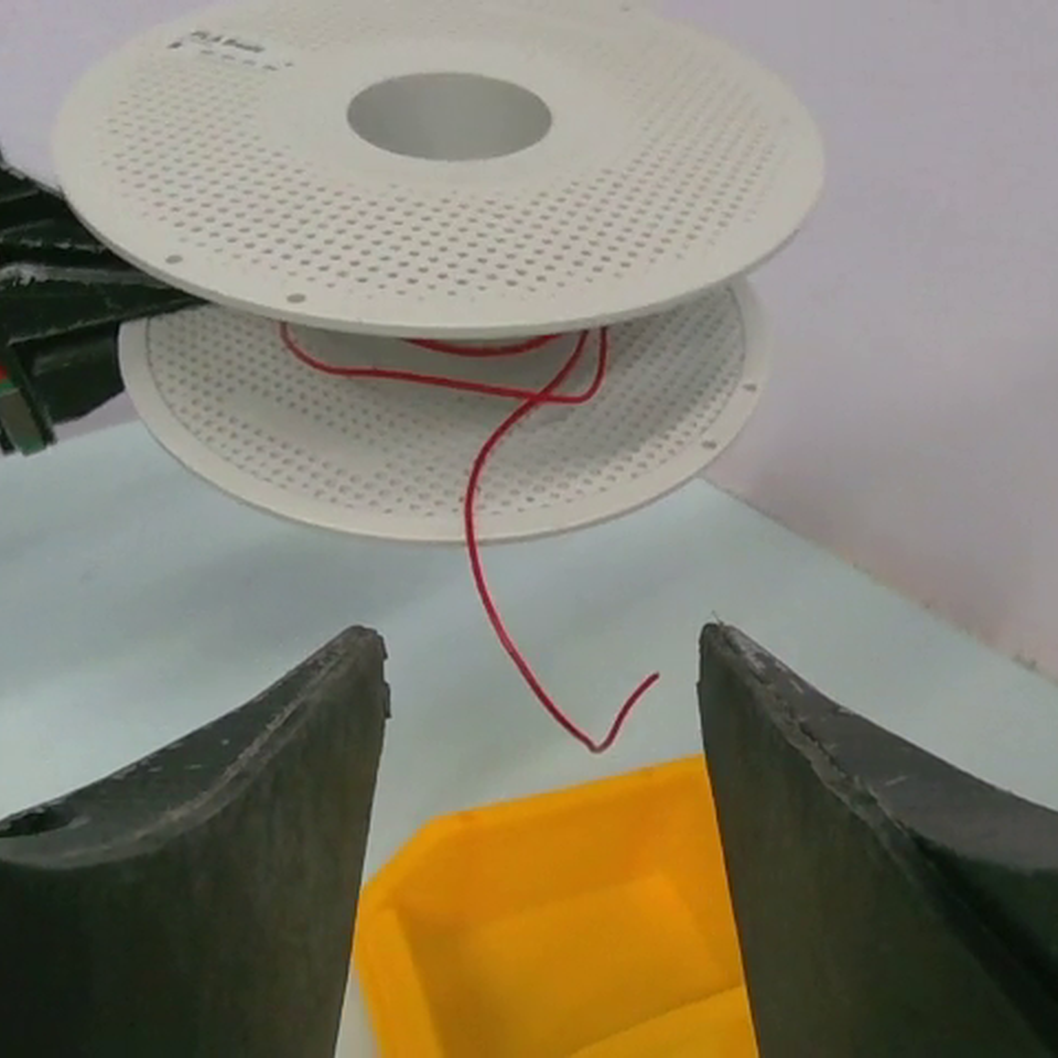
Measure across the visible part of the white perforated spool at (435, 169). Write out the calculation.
Actual size ≈ 17.4 cm
Opposite edges: (58, 169), (821, 169)
Size in the image = 821 − 58 = 763 px
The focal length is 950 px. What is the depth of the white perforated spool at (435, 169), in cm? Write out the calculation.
Distance = focal length × actual size ÷ size in the image = 950 × 17.4 ÷ 763 = 21.7 cm
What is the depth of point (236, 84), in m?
0.238
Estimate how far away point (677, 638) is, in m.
0.637
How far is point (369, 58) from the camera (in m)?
0.255
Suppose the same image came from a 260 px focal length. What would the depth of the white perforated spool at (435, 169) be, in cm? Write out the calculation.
Distance = focal length × actual size ÷ size in the image = 260 × 17.4 ÷ 763 = 5.9 cm
